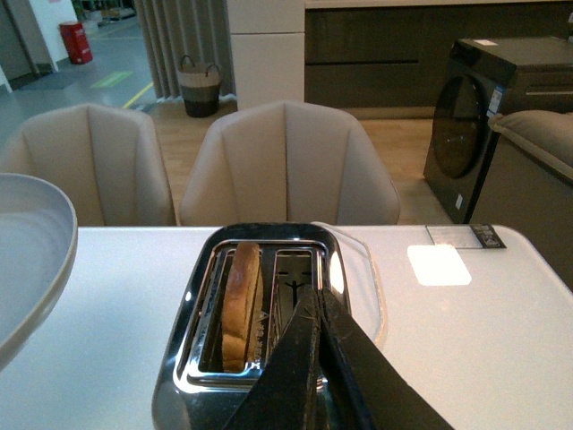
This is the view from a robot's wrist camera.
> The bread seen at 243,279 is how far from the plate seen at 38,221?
A straight line from the plate seen at 38,221 to the bread seen at 243,279 would be 15.3 cm long.
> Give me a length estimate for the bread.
Taking its longest dimension, the bread measures about 11.5 cm.
